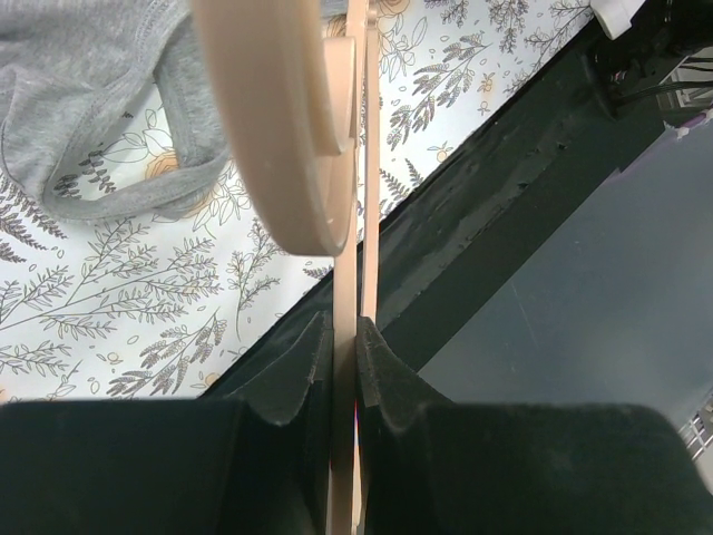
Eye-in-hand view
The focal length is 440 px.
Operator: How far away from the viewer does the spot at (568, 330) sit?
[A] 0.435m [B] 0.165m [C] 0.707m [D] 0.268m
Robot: [A]
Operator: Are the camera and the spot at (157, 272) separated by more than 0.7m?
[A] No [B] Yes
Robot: [A]
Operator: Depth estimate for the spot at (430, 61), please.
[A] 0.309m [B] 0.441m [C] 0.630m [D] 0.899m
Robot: [A]
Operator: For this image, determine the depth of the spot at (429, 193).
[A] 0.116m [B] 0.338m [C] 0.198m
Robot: [B]
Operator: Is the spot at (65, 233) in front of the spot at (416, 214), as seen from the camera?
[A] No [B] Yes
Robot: [B]
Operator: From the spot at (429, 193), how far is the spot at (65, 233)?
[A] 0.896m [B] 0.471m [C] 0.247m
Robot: [C]
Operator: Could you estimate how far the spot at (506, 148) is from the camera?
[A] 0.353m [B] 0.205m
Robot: [A]
